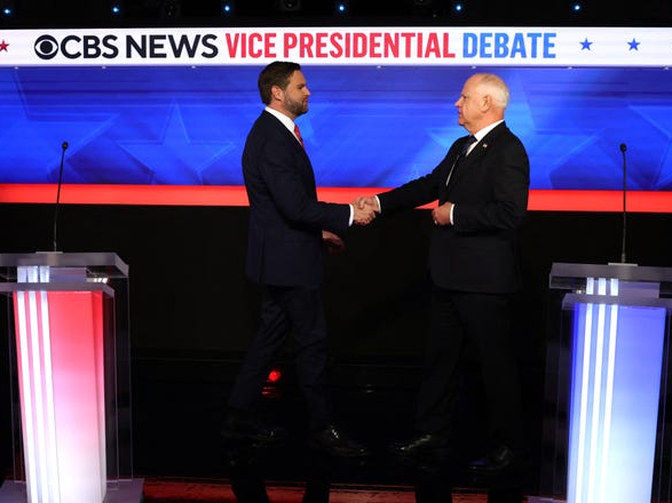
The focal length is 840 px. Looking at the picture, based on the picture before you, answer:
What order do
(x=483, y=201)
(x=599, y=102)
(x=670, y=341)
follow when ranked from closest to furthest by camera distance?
(x=670, y=341)
(x=483, y=201)
(x=599, y=102)

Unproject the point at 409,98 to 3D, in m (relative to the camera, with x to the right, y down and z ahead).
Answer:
(0.42, -0.88, 4.85)

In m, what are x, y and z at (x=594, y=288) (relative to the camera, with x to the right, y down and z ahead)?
(0.78, 0.11, 2.53)

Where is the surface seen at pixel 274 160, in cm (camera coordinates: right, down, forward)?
(-24, -35, 318)

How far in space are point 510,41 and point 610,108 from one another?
0.69m

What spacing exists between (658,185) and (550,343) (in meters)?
2.55

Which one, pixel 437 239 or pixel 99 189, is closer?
pixel 437 239

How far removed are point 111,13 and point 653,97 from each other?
3146 mm

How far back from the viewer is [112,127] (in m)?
4.95

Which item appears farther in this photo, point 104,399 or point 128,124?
point 128,124

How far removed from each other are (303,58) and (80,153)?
4.75 feet

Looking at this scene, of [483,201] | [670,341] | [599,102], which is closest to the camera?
[670,341]

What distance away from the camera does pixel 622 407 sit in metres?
2.45

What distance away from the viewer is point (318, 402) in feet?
10.8

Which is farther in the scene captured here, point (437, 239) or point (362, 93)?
point (362, 93)

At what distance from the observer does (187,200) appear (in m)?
5.02

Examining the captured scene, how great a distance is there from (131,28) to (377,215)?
7.10 feet

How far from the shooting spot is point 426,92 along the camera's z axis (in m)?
4.83

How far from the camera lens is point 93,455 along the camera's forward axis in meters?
2.49

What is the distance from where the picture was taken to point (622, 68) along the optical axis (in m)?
4.72

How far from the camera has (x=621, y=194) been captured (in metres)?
4.87

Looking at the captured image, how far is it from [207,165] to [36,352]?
2609 mm

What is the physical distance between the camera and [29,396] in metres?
2.49
